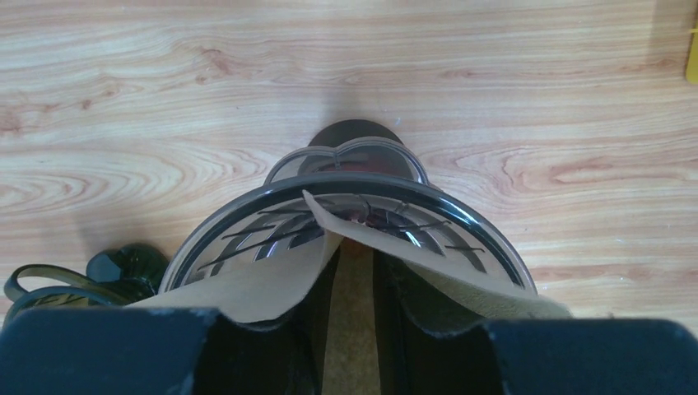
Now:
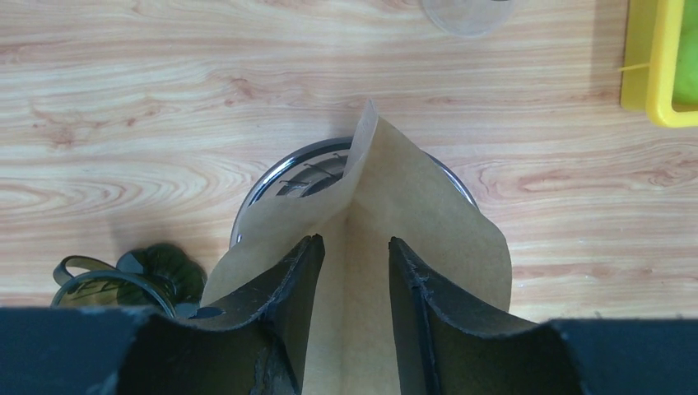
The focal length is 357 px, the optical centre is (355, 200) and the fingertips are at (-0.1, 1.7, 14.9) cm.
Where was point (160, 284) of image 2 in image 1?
[131, 293]
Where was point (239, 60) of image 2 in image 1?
[210, 26]
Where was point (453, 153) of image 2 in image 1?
[472, 138]
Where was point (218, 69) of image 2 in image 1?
[185, 38]
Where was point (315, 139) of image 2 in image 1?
[307, 123]
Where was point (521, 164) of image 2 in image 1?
[554, 150]
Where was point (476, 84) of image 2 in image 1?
[504, 52]
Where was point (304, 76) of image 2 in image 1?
[290, 45]
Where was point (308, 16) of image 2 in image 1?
out of view
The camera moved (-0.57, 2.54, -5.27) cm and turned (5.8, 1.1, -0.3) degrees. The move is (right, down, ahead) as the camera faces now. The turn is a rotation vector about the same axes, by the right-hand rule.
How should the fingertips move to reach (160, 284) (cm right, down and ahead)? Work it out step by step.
In image 1: (131, 293)
Lens distortion: small
Corrected for the turn = (131, 293) rotated by (-5.8, -1.1, 0.3) degrees = (113, 333)
Parallax in y = 333 − 284 = 49 px
Pixels from centre = 333 − 200 = 133 px
Depth = (focal length × move down − pixels from centre × move ahead) / parallax = (357 × 2.54 − 133 × (-5.27)) / 49 = (906.78 − (-700.91)) / 49 = 1607.69 / 49 = 32.8 cm
Right of the camera = (x − centre x) × depth / focal length = (160 − 355) × 32.8 / 357 = -17.9 cm
Down from the camera = (y − centre y) × depth / focal length = (284 − 200) × 32.8 / 357 = 7.7 cm
From the fingertips = (right, down, depth) − fingertips = (-17.9, 7.7, 32.8) − (-0.1, 1.7, 14.9) = (-17.8, 6.0, 17.9) cm
Between the fingers? no
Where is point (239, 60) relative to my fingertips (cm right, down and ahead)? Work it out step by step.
In image 1: (210, 26)
Lens distortion: small
Corrected for the turn = (210, 26) rotated by (-5.8, -1.1, 0.3) degrees = (209, 67)
Parallax in x = 209 − 239 = -30 px
Pixels from centre = 209 − 355 = -146 px
Depth = (focal length × move right − pixels from centre × move ahead) / parallax = (357 × (-0.57) − (-146) × (-5.27)) / (-30) = (-203.49 − 769.42) / (-30) = -972.91 / (-30) = 32.4 cm
Right of the camera = (x − centre x) × depth / focal length = (239 − 355) × 32.4 / 357 = -10.5 cm
Down from the camera = (y − centre y) × depth / focal length = (60 − 200) × 32.4 / 357 = -12.7 cm
From the fingertips = (right, down, depth) − fingertips = (-10.5, -12.7, 32.4) − (-0.1, 1.7, 14.9) = (-10.4, -14.4, 17.5) cm
Between the fingers? no
